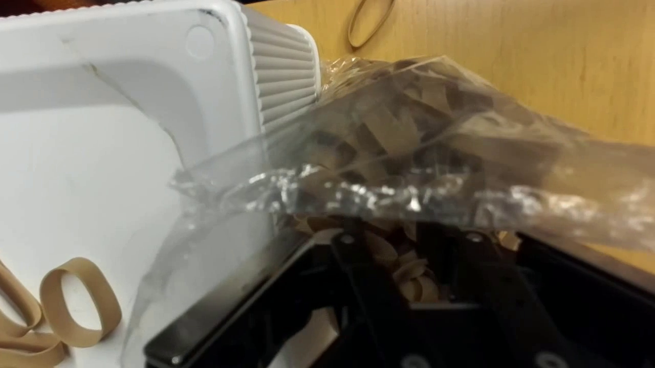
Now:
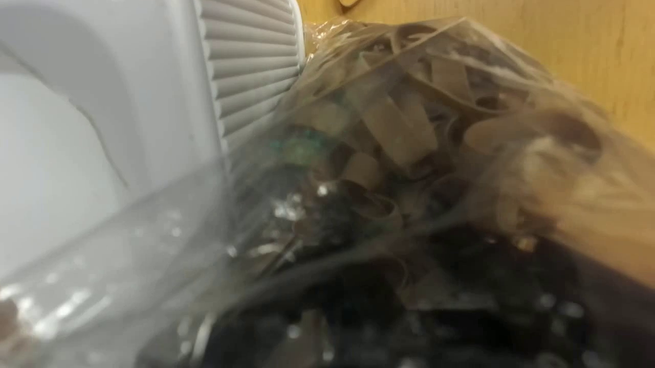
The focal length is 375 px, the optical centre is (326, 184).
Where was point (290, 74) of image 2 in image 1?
[309, 101]
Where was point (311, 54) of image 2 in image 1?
[326, 85]
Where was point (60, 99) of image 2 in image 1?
[152, 123]
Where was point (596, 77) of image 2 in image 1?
[564, 106]
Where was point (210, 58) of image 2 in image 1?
[257, 95]
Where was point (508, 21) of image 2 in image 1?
[489, 59]
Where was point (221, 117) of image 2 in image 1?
[263, 136]
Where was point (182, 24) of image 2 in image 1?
[241, 73]
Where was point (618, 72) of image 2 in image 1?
[582, 101]
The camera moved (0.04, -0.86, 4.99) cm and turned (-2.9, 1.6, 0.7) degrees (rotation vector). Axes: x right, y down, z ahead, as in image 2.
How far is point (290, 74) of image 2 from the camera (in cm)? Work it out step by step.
In image 1: (309, 101)
Lens distortion: small
With the camera's turn undone = (309, 101) rotated by (2.9, -1.6, -0.7) degrees = (297, 81)
Disparity in x = 297 - 290 = 7 px, too small to triangulate
Estimated depth ≈ 23.1 cm
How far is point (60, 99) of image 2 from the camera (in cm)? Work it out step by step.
In image 1: (152, 123)
Lens distortion: small
With the camera's turn undone = (152, 123) rotated by (2.9, -1.6, -0.7) degrees = (136, 105)
Disparity in x = 136 - 60 = 76 px
Pixels from centre = 136 - 326 = -190 px
Depth = (focal length * move right - pixels from centre * move ahead) / disparity = (375 * 0.04 - (-190) * 4.99) / 76 = (15 - (-948.1)) / 76 = 963.1 / 76 = 12.7 cm
